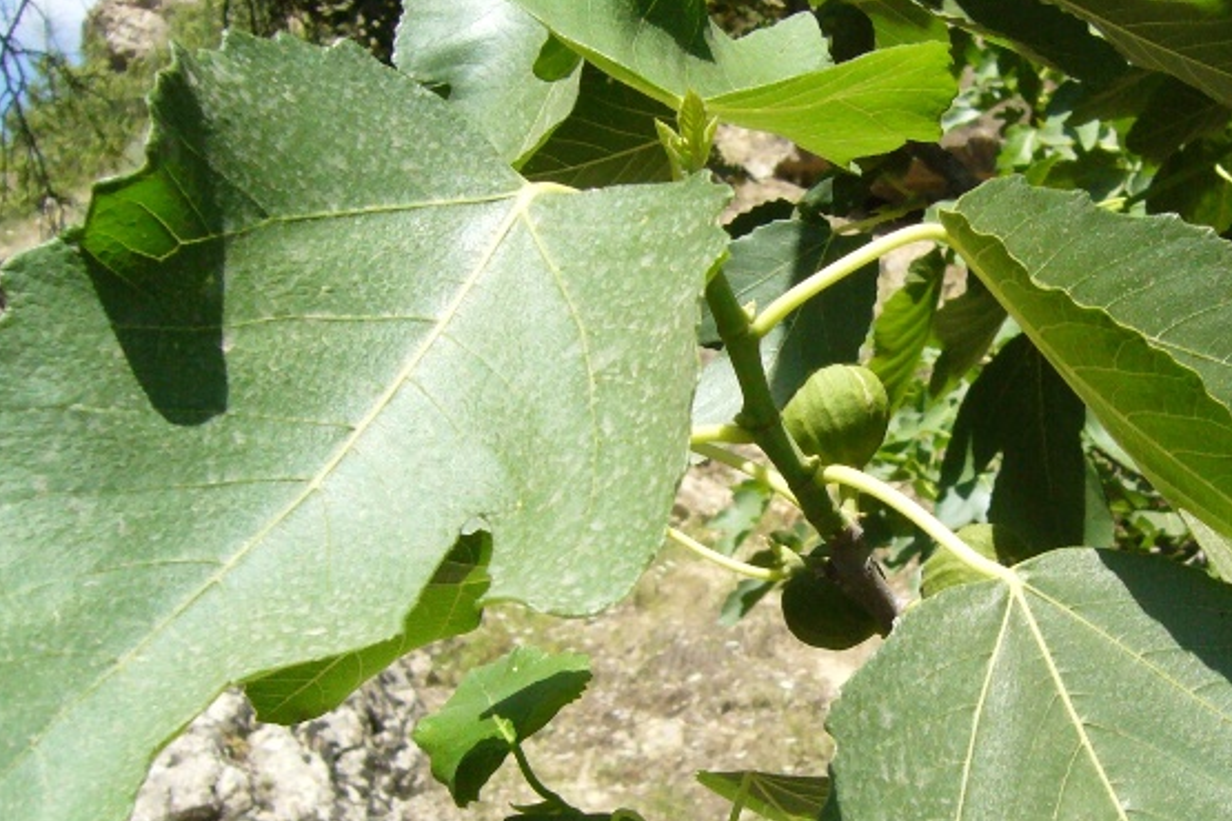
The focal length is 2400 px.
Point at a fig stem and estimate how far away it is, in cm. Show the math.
Position in the image: (842, 274)
Edges: (753, 322), (937, 225)
Apparent size = √((937 − 753)² + (322 − 225)²) = 208 px
Actual size ≈ 4.4 cm
Distance from the camera = focal length × actual size ÷ apparent size = 2400 × 4.4 ÷ 208 = 50.8 cm
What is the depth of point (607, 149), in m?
0.569
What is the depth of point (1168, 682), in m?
0.468
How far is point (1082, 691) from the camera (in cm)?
47.1
